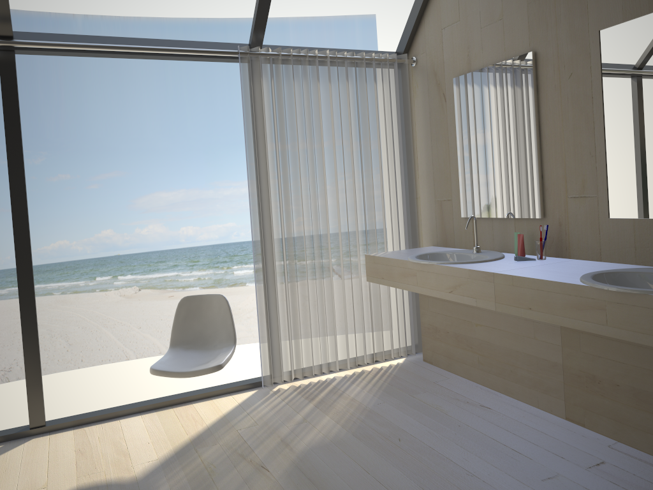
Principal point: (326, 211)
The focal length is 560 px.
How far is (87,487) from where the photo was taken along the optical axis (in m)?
2.41

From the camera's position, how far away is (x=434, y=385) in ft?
11.1

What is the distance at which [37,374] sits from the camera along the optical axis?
3032 mm

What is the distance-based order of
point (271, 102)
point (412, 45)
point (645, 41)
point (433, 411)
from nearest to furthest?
point (645, 41) < point (433, 411) < point (271, 102) < point (412, 45)

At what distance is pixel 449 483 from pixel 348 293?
5.21 feet

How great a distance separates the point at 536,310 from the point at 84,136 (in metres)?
12.2

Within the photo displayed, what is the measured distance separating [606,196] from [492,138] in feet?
2.60

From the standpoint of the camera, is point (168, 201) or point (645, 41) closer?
point (645, 41)

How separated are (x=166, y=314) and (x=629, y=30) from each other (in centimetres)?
1231

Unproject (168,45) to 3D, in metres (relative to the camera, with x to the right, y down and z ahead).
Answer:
(-0.93, -0.97, 3.31)

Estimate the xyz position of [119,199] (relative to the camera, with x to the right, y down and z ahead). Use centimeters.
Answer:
(-471, -27, 1286)

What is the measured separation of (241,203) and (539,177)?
36.5ft

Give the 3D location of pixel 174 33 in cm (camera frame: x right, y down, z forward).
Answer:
(-356, -415, 1321)

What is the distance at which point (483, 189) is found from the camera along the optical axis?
3.34 m

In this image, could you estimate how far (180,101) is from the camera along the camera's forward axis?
13.3 m

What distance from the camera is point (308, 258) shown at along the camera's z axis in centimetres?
360

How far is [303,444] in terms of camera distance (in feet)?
8.82

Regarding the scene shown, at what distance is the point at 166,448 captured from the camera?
2751 mm

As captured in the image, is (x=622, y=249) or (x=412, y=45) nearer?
(x=622, y=249)

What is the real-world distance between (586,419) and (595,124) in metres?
1.39

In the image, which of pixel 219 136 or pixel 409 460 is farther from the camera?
pixel 219 136

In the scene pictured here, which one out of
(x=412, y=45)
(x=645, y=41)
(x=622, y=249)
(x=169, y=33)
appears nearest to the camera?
(x=645, y=41)

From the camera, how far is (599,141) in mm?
2629
